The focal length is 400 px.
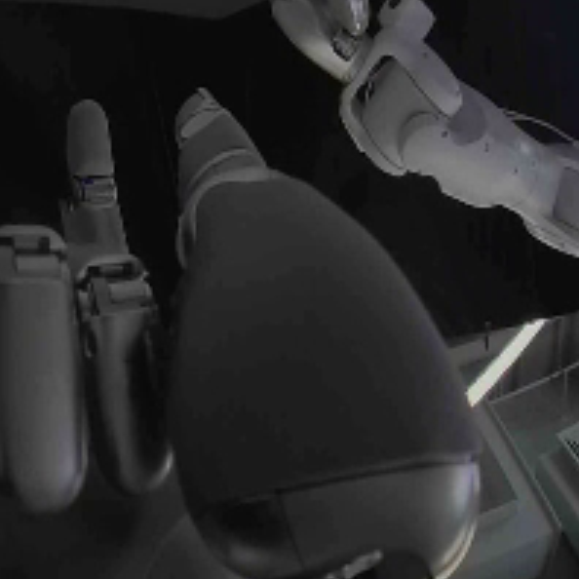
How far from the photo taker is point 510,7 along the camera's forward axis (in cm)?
116.5

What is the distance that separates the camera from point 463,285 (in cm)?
140.5

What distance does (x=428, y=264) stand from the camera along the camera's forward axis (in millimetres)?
1347

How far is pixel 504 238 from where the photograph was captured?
1384mm

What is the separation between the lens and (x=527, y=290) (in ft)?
4.88

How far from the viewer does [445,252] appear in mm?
1348

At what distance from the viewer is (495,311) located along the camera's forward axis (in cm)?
147.8

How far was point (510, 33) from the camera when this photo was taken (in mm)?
1179

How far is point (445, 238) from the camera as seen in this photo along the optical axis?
132.9 centimetres
